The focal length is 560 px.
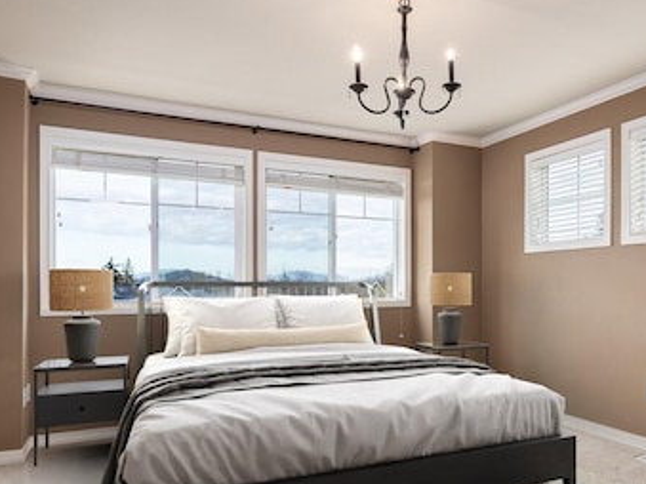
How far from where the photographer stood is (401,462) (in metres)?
2.22

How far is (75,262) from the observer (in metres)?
4.36

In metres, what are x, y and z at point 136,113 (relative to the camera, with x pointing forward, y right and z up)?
(4.54, -1.38, 0.95)

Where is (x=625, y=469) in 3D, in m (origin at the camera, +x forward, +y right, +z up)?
(3.06, 1.84, -1.38)

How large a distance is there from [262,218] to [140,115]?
118 cm

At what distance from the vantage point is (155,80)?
415 cm

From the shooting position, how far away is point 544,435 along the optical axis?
2.51 metres

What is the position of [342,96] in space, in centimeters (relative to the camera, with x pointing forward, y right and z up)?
(426, 17, 106)

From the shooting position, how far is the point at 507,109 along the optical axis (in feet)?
14.7

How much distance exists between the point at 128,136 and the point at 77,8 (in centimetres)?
140

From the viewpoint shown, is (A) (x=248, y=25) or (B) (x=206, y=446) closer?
(B) (x=206, y=446)

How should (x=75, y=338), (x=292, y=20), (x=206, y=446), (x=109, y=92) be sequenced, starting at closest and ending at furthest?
(x=206, y=446)
(x=292, y=20)
(x=75, y=338)
(x=109, y=92)

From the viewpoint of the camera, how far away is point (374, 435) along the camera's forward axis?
2191 millimetres

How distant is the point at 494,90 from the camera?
4052mm

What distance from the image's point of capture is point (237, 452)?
2008mm

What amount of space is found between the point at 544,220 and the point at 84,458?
3894 mm

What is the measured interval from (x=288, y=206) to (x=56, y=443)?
2511 mm

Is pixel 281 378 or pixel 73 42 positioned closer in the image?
pixel 281 378

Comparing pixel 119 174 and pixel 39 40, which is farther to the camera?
pixel 119 174

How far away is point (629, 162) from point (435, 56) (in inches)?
62.9

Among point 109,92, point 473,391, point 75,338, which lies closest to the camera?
point 473,391

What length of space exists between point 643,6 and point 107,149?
3.65m

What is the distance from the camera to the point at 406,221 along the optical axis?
17.3 feet
